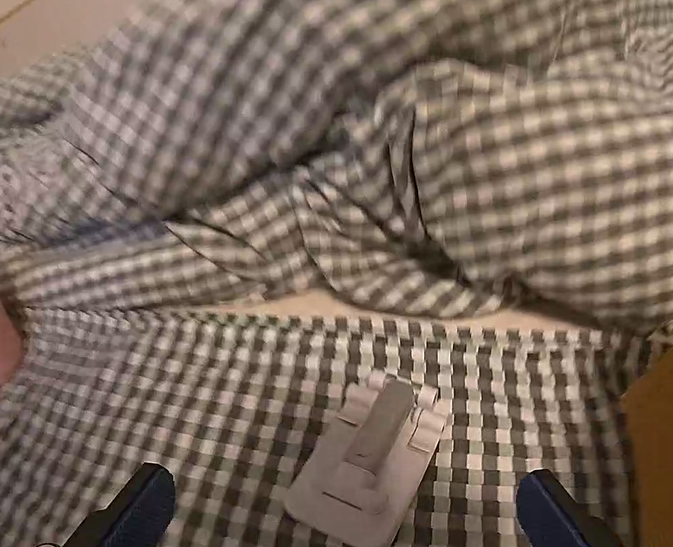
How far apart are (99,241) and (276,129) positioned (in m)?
0.208

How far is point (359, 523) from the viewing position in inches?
7.26

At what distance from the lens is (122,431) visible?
0.829 ft

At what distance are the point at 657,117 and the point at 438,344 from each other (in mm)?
233

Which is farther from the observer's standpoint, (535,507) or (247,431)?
(247,431)

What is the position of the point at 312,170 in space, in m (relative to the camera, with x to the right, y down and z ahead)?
(-0.019, -0.081, 0.315)

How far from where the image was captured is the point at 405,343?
290 mm

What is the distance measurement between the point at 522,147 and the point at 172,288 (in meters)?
0.295

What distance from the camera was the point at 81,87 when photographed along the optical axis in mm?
254

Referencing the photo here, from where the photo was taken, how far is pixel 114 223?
31.7 cm

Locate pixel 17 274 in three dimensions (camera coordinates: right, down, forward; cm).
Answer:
(-34.7, -1.8, 35.1)

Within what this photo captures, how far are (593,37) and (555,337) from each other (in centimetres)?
24.9

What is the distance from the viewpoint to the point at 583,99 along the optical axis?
214mm

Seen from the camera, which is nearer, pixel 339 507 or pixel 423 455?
pixel 339 507

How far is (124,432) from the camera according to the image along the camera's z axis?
25.2 centimetres

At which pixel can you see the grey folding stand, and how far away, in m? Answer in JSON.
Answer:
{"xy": [365, 469], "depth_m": 0.202}

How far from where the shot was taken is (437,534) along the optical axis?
0.181m

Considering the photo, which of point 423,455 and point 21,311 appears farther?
point 21,311
